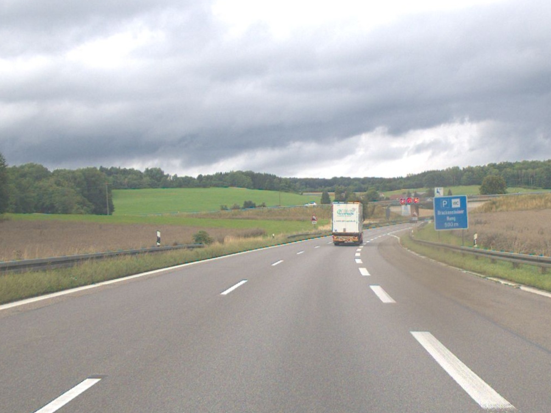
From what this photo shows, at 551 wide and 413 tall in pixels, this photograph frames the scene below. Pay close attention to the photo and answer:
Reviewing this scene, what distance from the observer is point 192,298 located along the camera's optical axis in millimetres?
19977

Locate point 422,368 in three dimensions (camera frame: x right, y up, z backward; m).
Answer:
(1.66, -1.75, -9.90)

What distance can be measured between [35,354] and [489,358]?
5.64m

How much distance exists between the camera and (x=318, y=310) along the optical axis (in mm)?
17216

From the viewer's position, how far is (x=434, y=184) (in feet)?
215

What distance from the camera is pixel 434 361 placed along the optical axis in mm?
10475

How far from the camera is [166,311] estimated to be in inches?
655

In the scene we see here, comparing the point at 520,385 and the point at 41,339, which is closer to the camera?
the point at 520,385

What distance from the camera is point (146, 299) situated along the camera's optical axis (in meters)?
19.6

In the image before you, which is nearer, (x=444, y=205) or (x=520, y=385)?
(x=520, y=385)

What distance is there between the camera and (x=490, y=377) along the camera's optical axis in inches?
363

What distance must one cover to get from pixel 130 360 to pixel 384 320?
6.04 metres

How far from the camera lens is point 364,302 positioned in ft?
62.9

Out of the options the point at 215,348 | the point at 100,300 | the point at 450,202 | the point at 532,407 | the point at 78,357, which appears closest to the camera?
the point at 532,407

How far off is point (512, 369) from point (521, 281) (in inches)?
654

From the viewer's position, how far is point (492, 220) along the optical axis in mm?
64971

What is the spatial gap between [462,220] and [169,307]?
50.5 meters

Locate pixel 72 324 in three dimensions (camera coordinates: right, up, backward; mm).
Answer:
(-3261, -1819, -14500)

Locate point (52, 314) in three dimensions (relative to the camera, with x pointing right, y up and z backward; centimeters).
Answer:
(-399, -185, -1614)

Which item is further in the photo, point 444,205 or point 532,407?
point 444,205

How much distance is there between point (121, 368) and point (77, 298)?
10374 mm

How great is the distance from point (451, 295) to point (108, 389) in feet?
45.5

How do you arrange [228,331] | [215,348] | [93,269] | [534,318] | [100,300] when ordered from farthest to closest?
[93,269], [100,300], [534,318], [228,331], [215,348]
